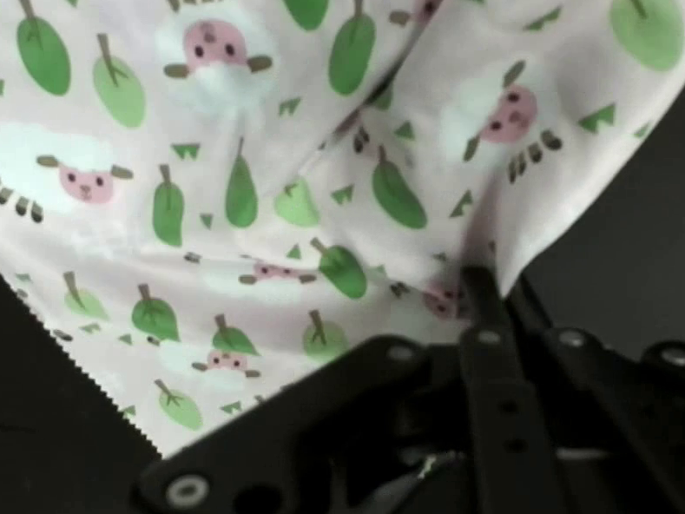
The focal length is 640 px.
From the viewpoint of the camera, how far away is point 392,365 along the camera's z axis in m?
0.116

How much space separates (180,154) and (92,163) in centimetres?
2.5

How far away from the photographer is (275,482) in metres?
0.090

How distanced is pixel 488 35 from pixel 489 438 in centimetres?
8.9

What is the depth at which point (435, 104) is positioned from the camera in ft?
0.482

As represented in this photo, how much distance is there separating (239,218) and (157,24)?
2.14 inches

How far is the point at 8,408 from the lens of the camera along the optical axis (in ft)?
0.769

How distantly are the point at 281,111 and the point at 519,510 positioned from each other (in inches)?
4.57

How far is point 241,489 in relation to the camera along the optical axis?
8.8cm

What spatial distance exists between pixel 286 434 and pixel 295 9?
3.82 inches

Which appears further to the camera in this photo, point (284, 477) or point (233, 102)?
point (233, 102)

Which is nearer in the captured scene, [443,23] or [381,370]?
[381,370]

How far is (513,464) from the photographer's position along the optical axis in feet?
0.274

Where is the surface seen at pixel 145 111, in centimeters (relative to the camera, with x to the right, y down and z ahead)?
(-5.0, -3.7, 16.6)

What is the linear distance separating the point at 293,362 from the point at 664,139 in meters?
0.125

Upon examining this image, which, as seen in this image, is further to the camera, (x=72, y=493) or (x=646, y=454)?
(x=72, y=493)

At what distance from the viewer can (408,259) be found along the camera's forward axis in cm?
17.0

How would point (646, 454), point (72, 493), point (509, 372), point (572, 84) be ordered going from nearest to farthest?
1. point (646, 454)
2. point (509, 372)
3. point (572, 84)
4. point (72, 493)

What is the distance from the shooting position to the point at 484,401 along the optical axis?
98mm

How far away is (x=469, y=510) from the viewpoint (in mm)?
84

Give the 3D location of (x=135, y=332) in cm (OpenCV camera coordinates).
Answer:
(-6.5, 2.4, 20.7)

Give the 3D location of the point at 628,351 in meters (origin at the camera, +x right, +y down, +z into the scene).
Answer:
(0.090, 0.030, 0.197)

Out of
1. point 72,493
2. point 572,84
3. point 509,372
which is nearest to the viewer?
point 509,372
